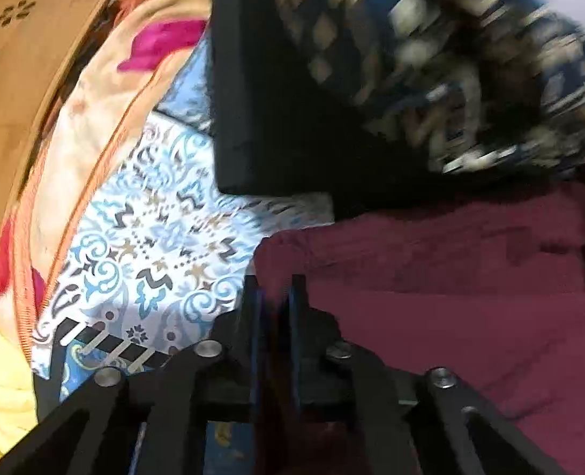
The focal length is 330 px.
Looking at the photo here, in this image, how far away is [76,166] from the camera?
6.80 inches

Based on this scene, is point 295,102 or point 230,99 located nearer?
point 295,102

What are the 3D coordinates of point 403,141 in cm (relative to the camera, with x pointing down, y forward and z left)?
(-3.6, 11.8, -4.3)

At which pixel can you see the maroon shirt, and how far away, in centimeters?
(515, 339), 14.2 centimeters

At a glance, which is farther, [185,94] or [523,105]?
[185,94]

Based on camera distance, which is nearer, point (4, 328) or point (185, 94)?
point (4, 328)

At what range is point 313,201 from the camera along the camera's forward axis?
0.178 metres

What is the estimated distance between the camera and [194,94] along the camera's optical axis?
20.2 cm

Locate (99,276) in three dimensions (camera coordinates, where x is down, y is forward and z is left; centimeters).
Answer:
(1.8, 12.0, 8.0)

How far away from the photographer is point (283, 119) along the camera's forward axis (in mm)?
144

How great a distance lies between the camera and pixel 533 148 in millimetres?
120

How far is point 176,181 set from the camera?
0.166 m

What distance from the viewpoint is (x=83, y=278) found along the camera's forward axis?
117 millimetres

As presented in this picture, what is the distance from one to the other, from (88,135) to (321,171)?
0.177m

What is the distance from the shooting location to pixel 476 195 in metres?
0.173

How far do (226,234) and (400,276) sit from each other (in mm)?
88

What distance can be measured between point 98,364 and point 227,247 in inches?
3.14

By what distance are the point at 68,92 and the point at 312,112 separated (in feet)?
1.085
